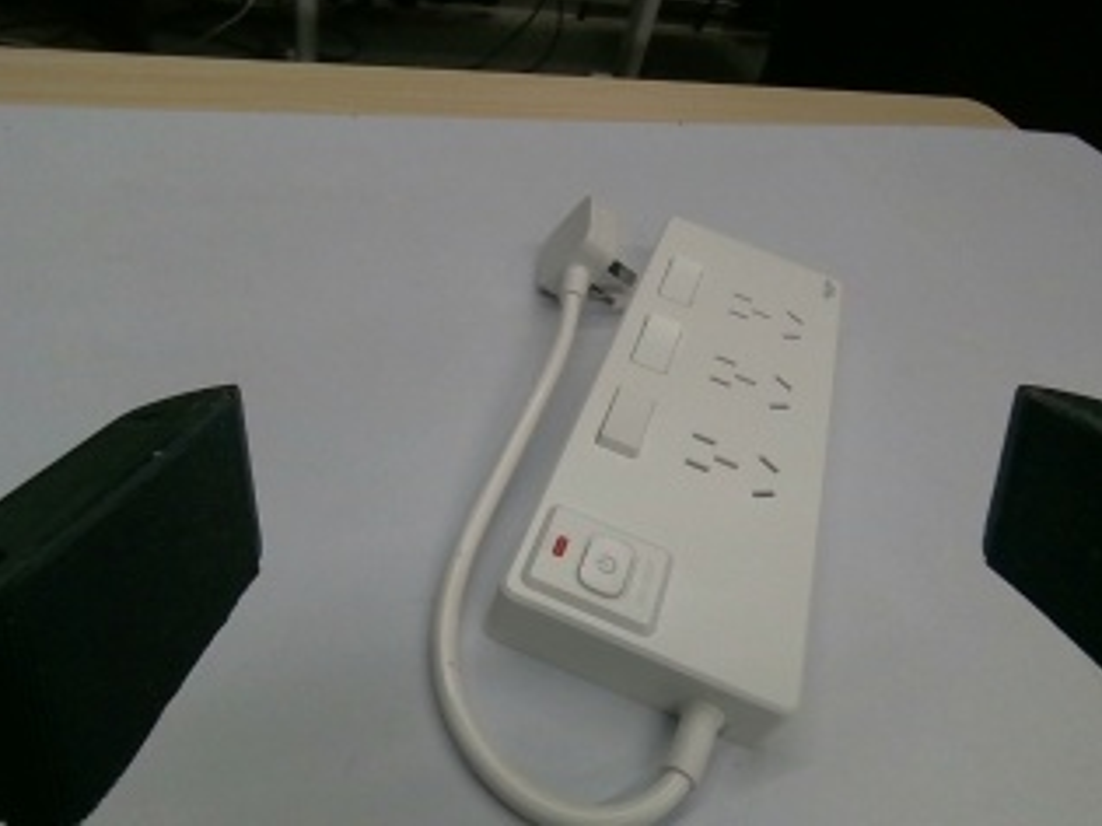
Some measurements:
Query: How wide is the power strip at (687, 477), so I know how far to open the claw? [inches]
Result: 3.3 in.
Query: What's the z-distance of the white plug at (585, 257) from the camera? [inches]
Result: 12.1 in.
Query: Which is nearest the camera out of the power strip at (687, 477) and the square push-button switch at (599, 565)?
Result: The square push-button switch.
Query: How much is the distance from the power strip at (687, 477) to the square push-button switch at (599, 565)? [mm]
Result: 49 mm.
